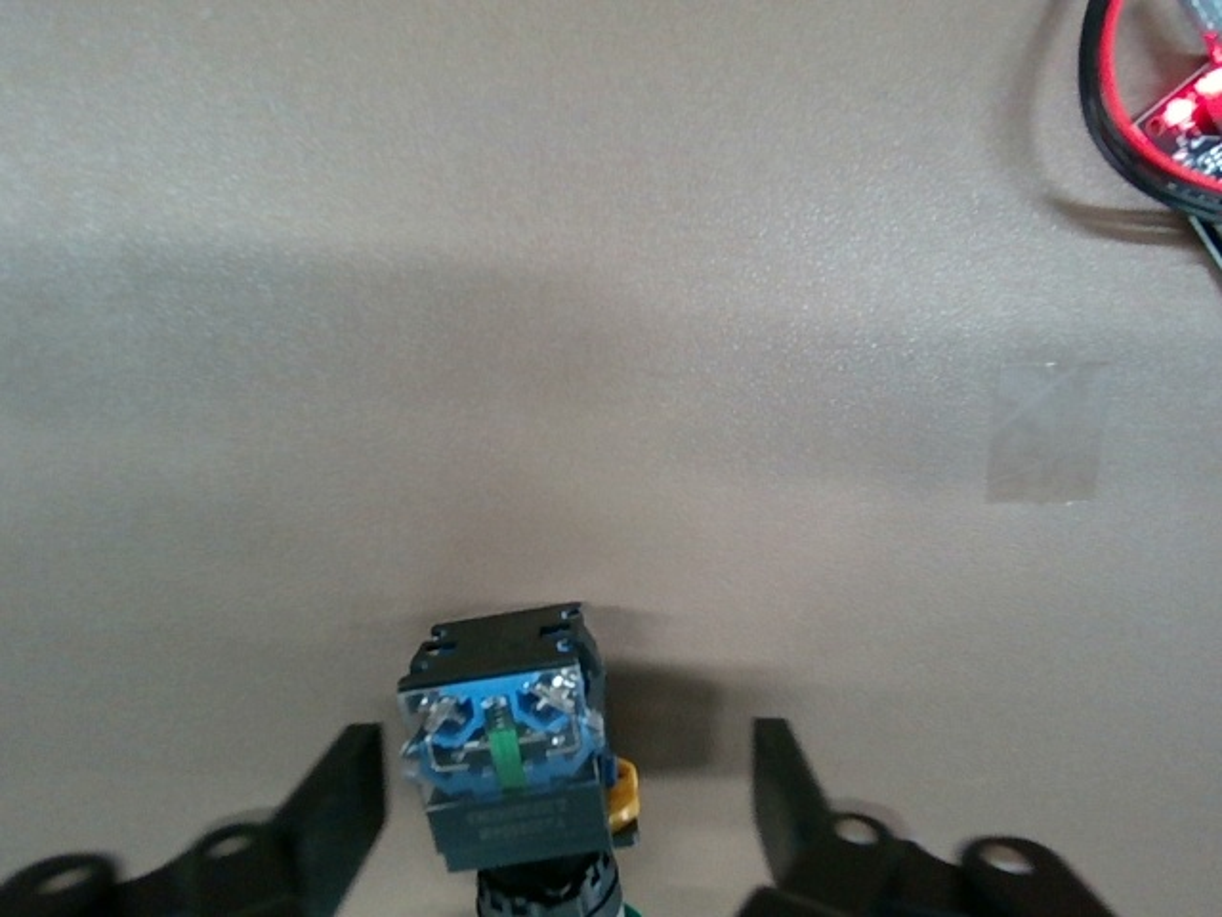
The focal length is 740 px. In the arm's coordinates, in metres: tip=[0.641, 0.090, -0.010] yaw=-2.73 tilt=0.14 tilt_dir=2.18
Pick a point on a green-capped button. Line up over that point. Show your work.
Green-capped button: at (499, 734)
Where the gripper would land: (570, 746)
Gap right in the picture: about -0.011 m
Gap up in the picture: about 0.020 m
Picture right, in the arm's axes = (cos(yaw), sin(yaw)) = (cos(-2.73), sin(-2.73)) = (-0.916, -0.400)
Picture up, in the arm's axes = (-sin(yaw), cos(yaw)) = (0.400, -0.916)
Move = gap right * picture right + gap up * picture up = -0.011 * (-0.916, -0.400) + 0.020 * (0.400, -0.916) = (0.018, -0.014) m
Target = tip + move = (0.641, 0.090) + (0.018, -0.014) = (0.659, 0.076) m
Distance to move = sqrt(0.018^2 + (-0.014)^2) = 0.023 m
Lined up before moving (within 0.02 m)? 0.023 >= 0.02, so no
